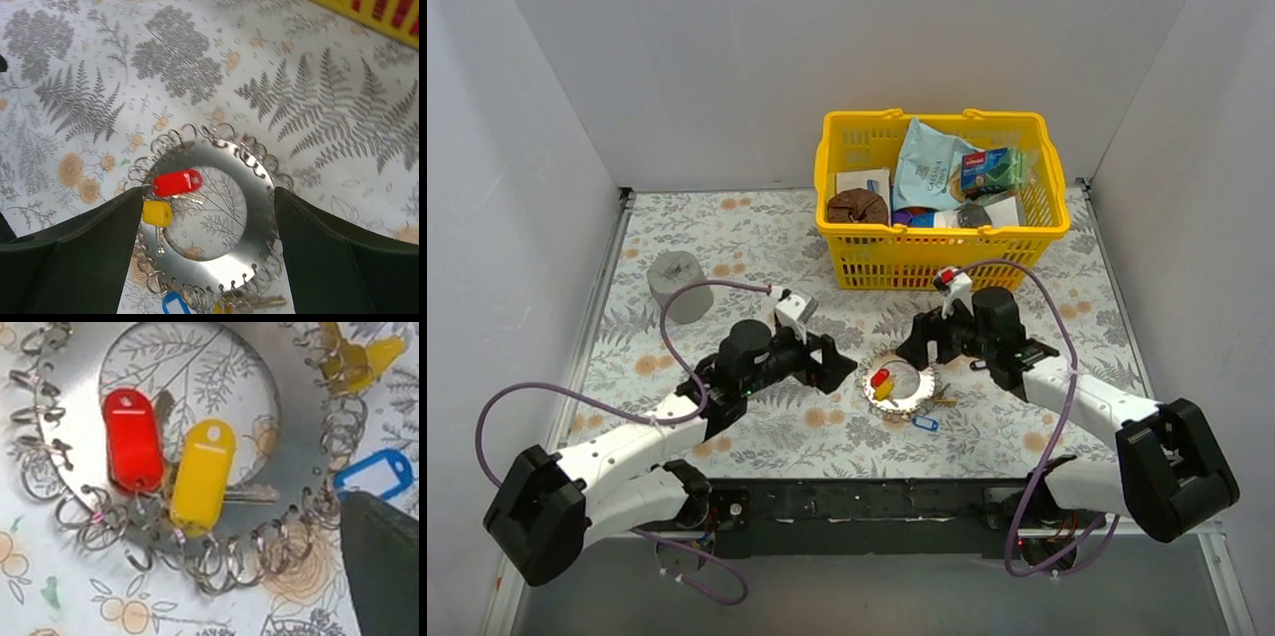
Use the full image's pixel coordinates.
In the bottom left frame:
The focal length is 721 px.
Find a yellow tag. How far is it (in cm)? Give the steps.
Position in the image: (202, 477)
Edge pixels: (189, 534), (216, 418)
Apparent span = √((216 - 189)² + (534 - 418)²) = 119 px
Physical span ≈ 4.8 cm
Distance = focal length · physical span / apparent span = 721 · 4.8 / 119 = 29.1 cm
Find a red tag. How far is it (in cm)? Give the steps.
Position in the image: (130, 441)
Edge pixels: (107, 443), (160, 438)
Apparent span = √((160 - 107)² + (443 - 438)²) = 53 px
Physical span ≈ 2.2 cm
Distance = focal length · physical span / apparent span = 721 · 2.2 / 53 = 29.9 cm
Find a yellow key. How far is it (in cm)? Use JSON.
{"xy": [363, 359], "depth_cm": 34.2}
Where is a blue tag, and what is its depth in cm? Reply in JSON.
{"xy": [372, 470], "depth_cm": 34.5}
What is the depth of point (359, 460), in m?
0.347
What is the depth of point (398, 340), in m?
0.354
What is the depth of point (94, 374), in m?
0.314
